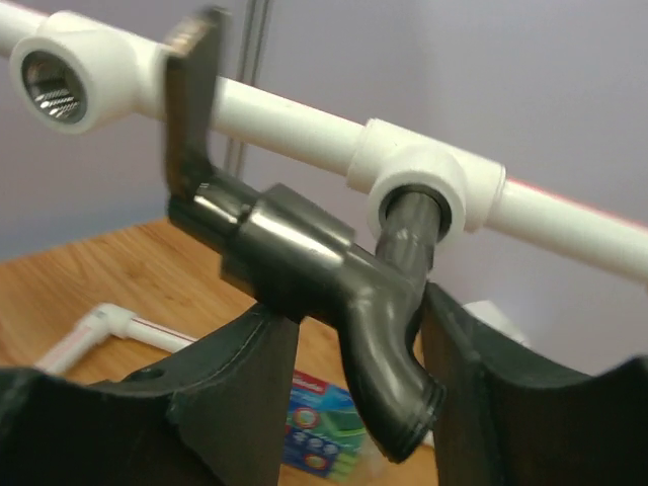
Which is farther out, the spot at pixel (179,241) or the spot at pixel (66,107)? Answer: spot at pixel (179,241)
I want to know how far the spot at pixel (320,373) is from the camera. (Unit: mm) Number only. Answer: 585
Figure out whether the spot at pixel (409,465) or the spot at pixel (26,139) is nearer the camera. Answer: spot at pixel (409,465)
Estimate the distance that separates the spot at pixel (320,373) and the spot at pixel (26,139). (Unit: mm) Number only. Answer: 501
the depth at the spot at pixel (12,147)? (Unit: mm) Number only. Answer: 602
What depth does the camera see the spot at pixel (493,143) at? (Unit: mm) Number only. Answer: 579
